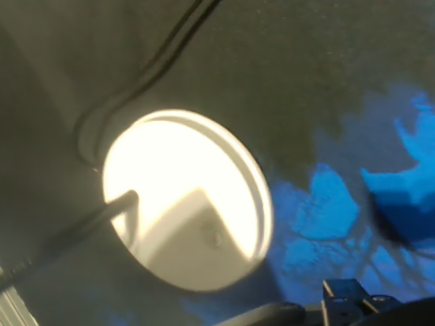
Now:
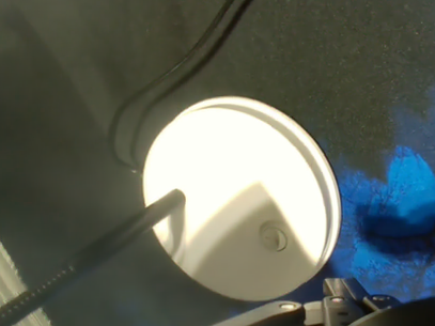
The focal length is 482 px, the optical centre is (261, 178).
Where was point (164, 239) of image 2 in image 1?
[121, 233]
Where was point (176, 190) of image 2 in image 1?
[132, 191]
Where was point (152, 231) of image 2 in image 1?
[111, 225]
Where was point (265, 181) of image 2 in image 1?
[205, 187]
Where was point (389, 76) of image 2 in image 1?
[311, 102]
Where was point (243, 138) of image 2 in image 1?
[187, 149]
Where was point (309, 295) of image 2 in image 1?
[251, 288]
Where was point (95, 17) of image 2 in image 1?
[63, 31]
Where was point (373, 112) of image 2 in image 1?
[298, 132]
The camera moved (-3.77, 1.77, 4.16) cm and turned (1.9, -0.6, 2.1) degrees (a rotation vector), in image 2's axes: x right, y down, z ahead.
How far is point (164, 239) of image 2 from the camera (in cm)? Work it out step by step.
Same point in image 1: (121, 233)
Lens distortion: small
With the camera's turn undone = (121, 233) rotated by (-1.9, 0.6, -2.1) degrees = (128, 254)
Parallax in x = 128 − 164 = -36 px
Pixels from centre = 128 − 261 = -133 px
Depth = (focal length × move right − pixels from centre × move ahead) / parallax = (482 × (-3.77) − (-133) × 4.16) / (-36) = (-1817.14 − (-553.28)) / (-36) = -1263.86 / (-36) = 35.1 cm
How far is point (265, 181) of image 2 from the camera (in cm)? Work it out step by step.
Same point in image 1: (205, 187)
Lens distortion: small
With the camera's turn undone = (205, 187) rotated by (-1.9, 0.6, -2.1) degrees = (211, 205)
Parallax in x = 211 − 265 = -54 px
Pixels from centre = 211 − 261 = -50 px
Depth = (focal length × move right − pixels from centre × move ahead) / parallax = (482 × (-3.77) − (-50) × 4.16) / (-54) = (-1817.14 − (-208)) / (-54) = -1609.14 / (-54) = 29.8 cm
